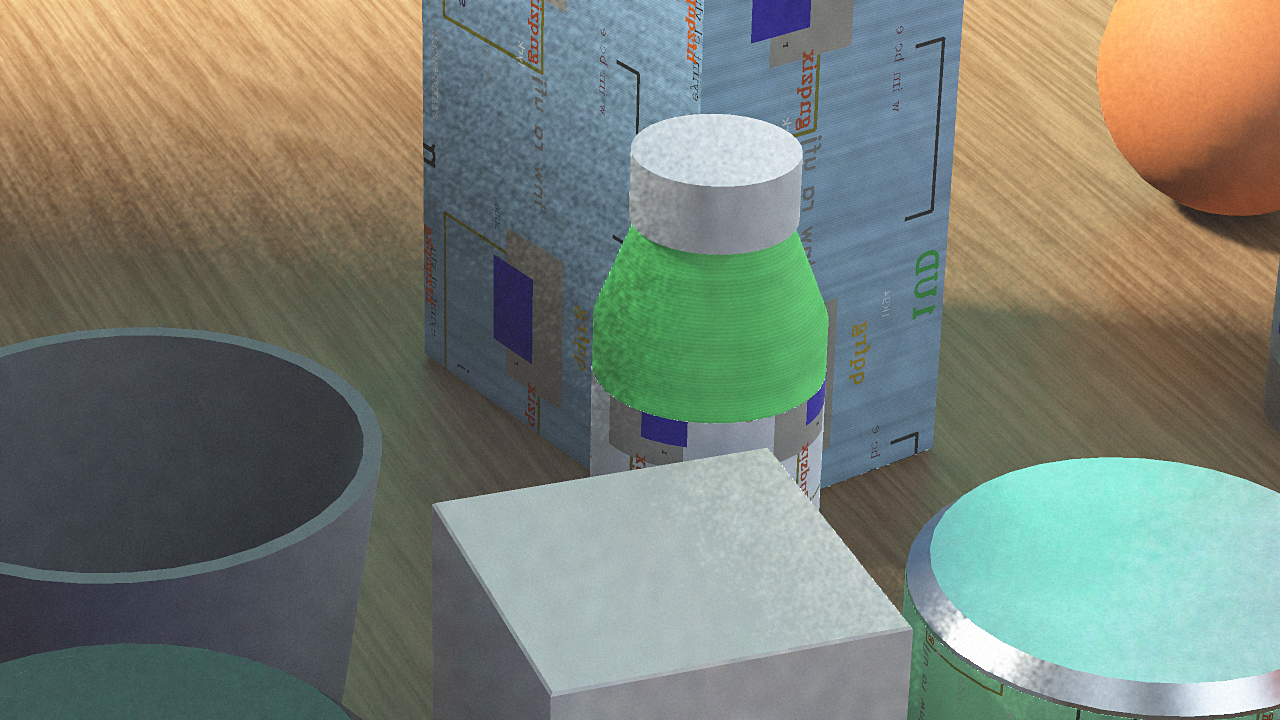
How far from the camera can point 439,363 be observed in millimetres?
775

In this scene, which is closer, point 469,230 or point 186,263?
point 469,230

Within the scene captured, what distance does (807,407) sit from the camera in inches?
25.06

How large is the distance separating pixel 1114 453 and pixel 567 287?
12.1 cm

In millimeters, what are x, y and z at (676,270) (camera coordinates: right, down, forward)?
(6, -15, 622)

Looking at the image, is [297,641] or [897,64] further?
[897,64]

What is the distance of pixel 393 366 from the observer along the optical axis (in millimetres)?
775

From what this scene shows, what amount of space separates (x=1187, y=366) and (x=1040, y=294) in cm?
4.4

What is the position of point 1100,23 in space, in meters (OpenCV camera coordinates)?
(0.122, -0.089, 0.951)

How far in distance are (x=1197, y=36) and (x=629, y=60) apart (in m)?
0.181

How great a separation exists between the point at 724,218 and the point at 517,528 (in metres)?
0.065

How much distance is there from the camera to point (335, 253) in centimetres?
82.2

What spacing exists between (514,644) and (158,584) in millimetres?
60

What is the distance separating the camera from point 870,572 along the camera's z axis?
0.705m

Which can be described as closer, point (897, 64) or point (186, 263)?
point (897, 64)

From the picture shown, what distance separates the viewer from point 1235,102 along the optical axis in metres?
0.810

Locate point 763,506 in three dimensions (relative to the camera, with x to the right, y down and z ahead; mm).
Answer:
(21, 25, 606)

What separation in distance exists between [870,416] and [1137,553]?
3.88 inches

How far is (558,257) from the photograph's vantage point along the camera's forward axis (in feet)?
2.375

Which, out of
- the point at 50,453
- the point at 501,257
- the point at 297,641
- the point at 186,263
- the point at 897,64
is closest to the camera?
the point at 297,641

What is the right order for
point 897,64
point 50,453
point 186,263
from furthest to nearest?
point 186,263, point 897,64, point 50,453

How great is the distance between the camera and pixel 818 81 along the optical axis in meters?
0.685

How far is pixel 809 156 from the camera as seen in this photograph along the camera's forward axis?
69.1cm
